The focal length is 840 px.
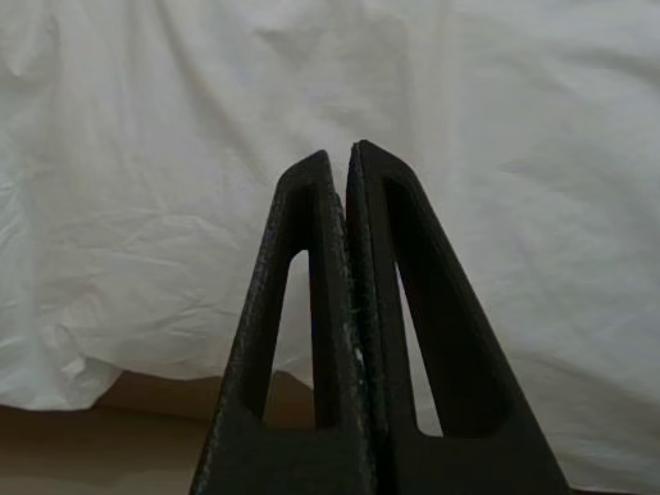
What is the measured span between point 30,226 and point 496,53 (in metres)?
0.34

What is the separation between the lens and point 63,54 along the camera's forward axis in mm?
520

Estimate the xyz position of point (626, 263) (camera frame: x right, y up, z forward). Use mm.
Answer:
(174, -9, 510)

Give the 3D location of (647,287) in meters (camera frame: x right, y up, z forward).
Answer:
(0.188, -0.023, 0.514)

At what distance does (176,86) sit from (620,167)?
0.27 meters

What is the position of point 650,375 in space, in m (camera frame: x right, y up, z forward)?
(0.196, -0.078, 0.533)

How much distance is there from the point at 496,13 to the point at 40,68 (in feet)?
0.96

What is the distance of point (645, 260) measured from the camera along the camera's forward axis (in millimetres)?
509

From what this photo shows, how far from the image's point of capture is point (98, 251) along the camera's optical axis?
536 mm

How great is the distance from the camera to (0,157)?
0.57 meters

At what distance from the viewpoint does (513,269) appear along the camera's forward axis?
51.6 centimetres

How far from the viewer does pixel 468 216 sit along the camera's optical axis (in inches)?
20.17

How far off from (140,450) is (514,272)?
20.45 inches

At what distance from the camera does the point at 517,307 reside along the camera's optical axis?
52.0 cm

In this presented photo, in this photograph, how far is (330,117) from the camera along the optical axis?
51.0cm

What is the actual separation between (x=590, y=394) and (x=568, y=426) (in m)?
0.04

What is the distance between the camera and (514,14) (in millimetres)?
496
